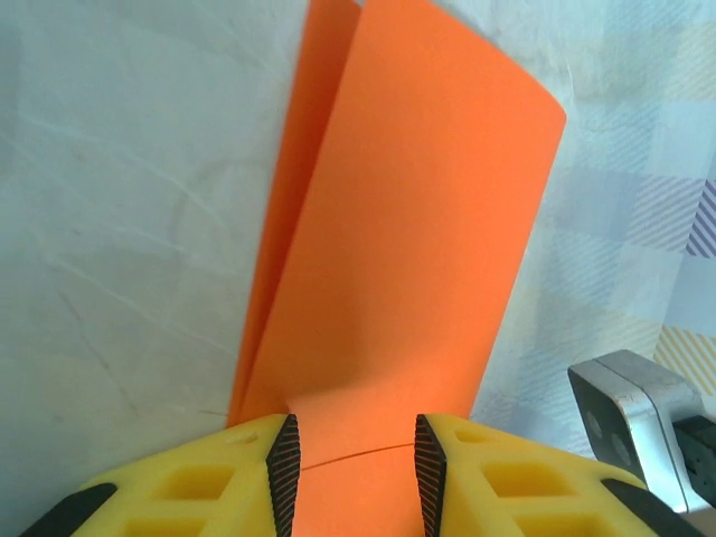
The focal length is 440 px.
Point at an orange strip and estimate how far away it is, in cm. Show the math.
Pixel: (441, 140)
Endpoints: (342, 457), (473, 33)
Size in the image = √((473 - 342)² + (457 - 33)²) = 444 px
Actual size ≈ 10.3 cm
Depth = focal length × actual size / size in the image = 440 × 10.3 / 444 = 10.2 cm
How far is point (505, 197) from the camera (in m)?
0.115
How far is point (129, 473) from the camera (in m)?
0.065
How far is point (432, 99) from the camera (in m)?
0.091
